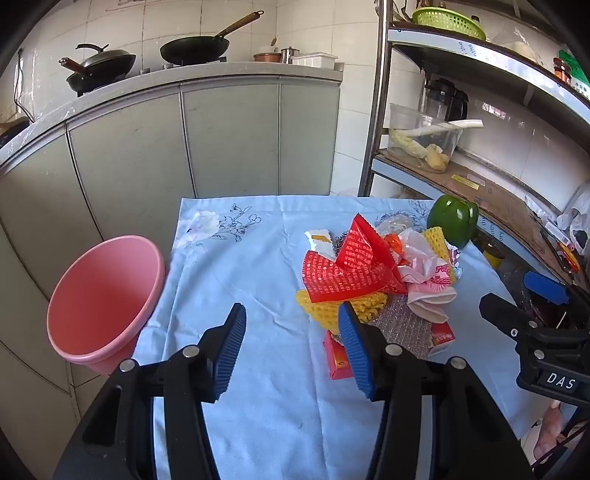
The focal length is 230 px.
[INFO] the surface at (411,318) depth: 7.3in.
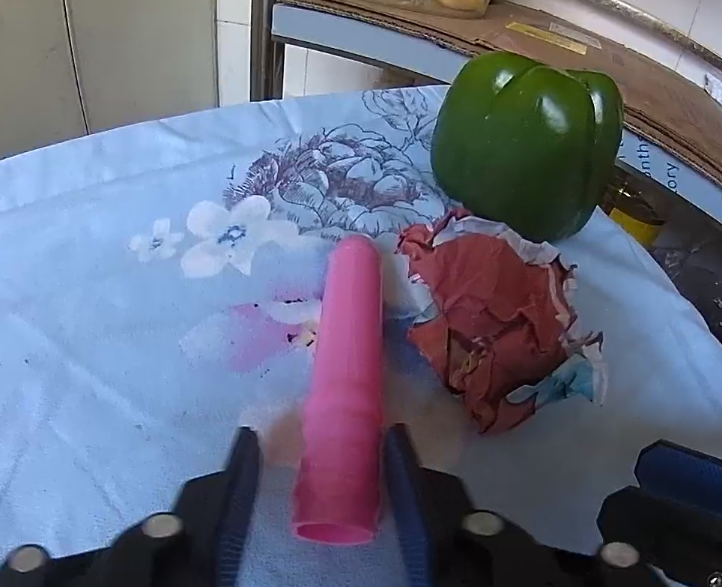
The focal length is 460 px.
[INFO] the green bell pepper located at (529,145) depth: 6.9in.
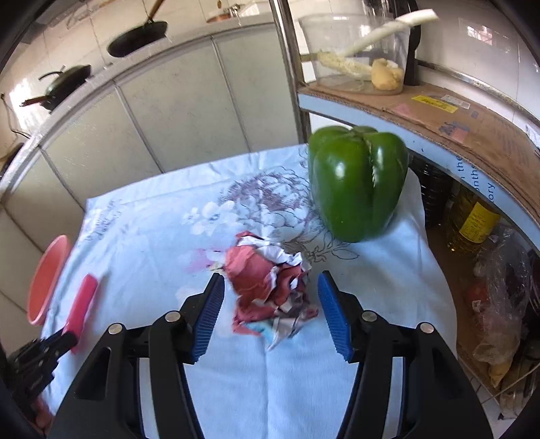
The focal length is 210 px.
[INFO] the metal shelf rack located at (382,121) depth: 9.9in.
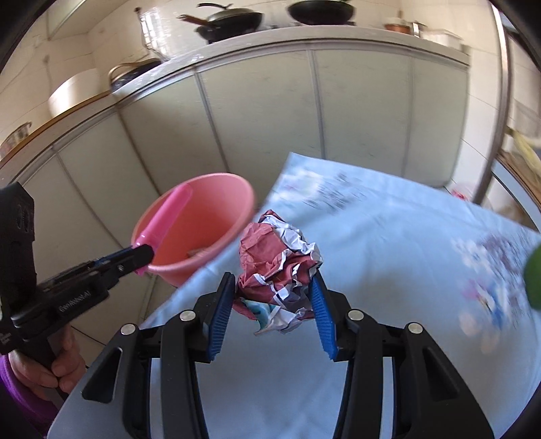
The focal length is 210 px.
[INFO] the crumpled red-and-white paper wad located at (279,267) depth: 4.4in.
